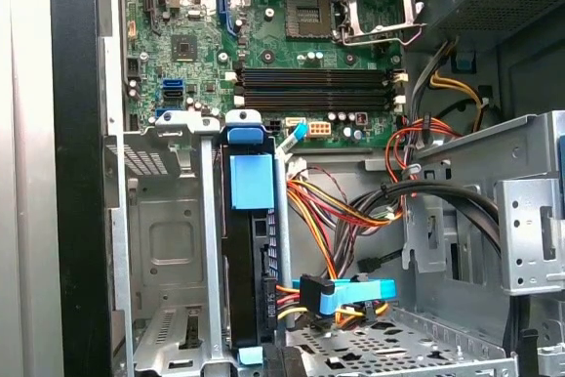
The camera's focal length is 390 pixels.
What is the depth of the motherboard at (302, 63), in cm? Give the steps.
True size ≈ 24.2 cm
Edges: (126, 63), (402, 63)
Size in pixels = 402 - 126 = 276 px
Depth = focal length × true size / size in pixels = 390 × 24.2 / 276 = 34.2 cm
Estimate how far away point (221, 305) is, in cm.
18.7
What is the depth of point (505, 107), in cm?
36.8
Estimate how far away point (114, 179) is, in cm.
16.8
